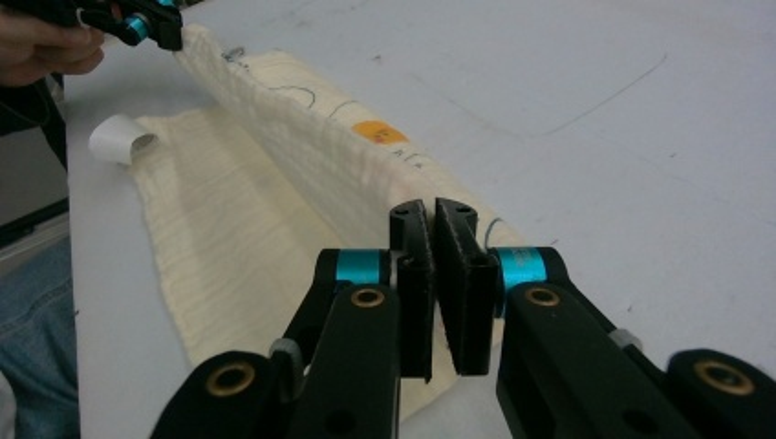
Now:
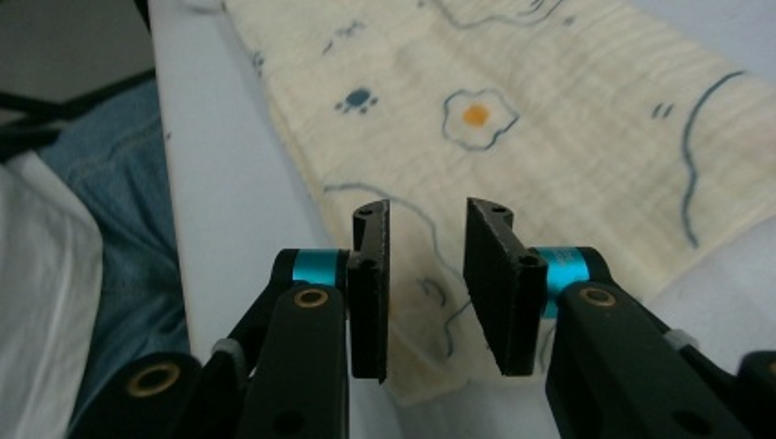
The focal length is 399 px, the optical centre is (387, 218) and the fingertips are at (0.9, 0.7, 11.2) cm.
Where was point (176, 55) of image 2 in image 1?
[88, 234]
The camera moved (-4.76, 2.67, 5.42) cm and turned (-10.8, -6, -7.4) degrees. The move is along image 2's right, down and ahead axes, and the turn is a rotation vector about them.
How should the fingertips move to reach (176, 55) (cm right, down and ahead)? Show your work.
Same point in image 1: (88, 234)
Lens distortion: small
Without the rotation = (88, 234) rotated by (10.8, 6, 7.4) degrees = (149, 126)
Shift in y = 126 - 55 = 71 px
Pixels from centre = 126 - 218 = -92 px
Depth = (focal length * move down - pixels from centre * move ahead) / shift = (399 * 2.67 - (-92) * 5.42) / 71 = (1065.33 - (-498.64)) / 71 = 1563.97 / 71 = 22.0 cm
Right of the camera = (x - centre x) * depth / focal length = (176 - 387) * 22.0 / 399 = -11.6 cm
Down from the camera = (y - centre y) * depth / focal length = (55 - 218) * 22.0 / 399 = -9.0 cm
From the fingertips = (right, down, depth) - fingertips = (-11.6, -9.0, 22.0) - (0.9, 0.7, 11.2) = (-12.5, -9.7, 10.8) cm
Would the fingertips close on that exact spot? no
